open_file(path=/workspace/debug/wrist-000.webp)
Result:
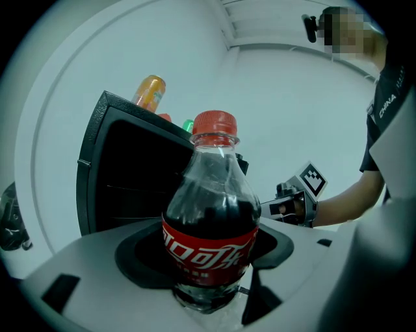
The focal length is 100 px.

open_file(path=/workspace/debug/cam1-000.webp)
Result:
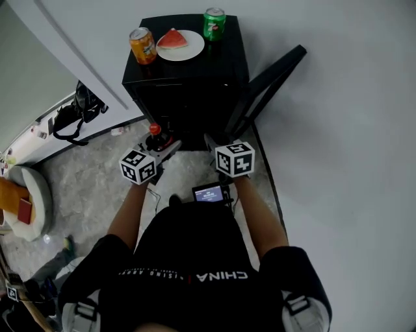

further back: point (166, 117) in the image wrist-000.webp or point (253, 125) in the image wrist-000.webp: Point (253, 125) in the image wrist-000.webp.
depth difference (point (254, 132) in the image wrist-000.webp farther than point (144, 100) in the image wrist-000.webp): 0.488 metres.
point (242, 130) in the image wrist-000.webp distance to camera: 0.701 metres.
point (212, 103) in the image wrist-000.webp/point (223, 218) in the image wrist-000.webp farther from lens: Point (212, 103) in the image wrist-000.webp.
